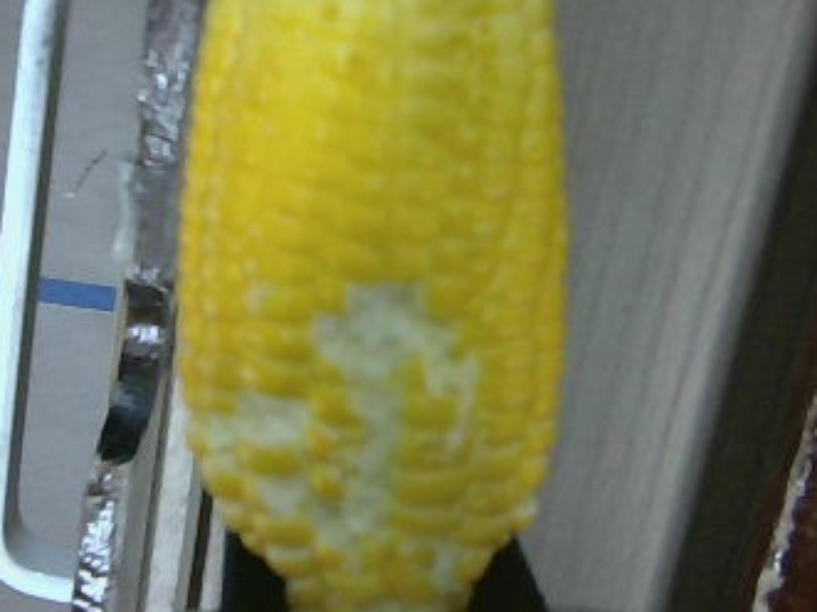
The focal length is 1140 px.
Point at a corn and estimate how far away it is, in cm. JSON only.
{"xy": [366, 272], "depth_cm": 11.9}
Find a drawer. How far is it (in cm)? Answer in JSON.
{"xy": [687, 171], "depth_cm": 25.5}
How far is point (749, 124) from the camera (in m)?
0.25
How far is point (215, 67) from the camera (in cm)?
12.5
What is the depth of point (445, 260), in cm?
12.0
